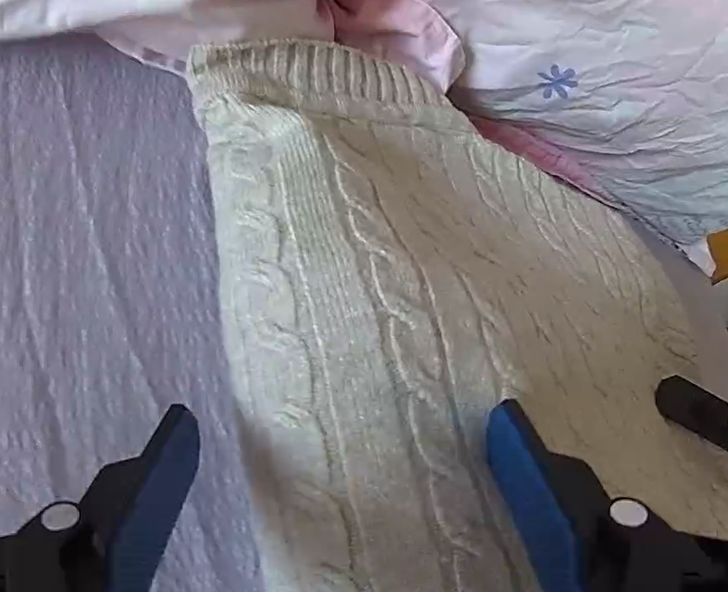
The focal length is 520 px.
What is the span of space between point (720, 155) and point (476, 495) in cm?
32.5

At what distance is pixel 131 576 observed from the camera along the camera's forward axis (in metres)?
0.070

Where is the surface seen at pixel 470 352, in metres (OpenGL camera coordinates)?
(0.029, -0.015, -0.138)

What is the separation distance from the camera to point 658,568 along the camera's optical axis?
0.209 ft

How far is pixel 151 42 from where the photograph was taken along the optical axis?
6.16 inches

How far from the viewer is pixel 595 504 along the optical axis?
0.083 metres

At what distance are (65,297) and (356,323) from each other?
0.267 ft

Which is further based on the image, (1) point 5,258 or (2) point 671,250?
(2) point 671,250

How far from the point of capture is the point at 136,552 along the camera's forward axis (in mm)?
74

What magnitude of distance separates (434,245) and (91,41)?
0.151 m

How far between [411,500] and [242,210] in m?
0.092

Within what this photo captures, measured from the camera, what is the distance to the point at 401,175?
181 mm

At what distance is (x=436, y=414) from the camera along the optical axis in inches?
4.88

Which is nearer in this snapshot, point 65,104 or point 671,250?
point 65,104

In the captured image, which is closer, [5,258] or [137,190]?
[5,258]

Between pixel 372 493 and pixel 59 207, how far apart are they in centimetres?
12.0

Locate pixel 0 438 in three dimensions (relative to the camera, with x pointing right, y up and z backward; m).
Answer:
(-0.090, -0.036, -0.103)

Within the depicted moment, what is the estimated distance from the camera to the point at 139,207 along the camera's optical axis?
0.496ft

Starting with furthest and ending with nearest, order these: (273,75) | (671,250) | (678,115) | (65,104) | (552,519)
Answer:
(671,250) > (678,115) > (273,75) > (65,104) > (552,519)

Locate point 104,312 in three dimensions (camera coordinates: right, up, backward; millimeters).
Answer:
(-73, -5, -133)

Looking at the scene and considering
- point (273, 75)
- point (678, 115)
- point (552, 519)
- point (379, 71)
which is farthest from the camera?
point (678, 115)

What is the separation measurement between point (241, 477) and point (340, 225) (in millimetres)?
77

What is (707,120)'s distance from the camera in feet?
0.858
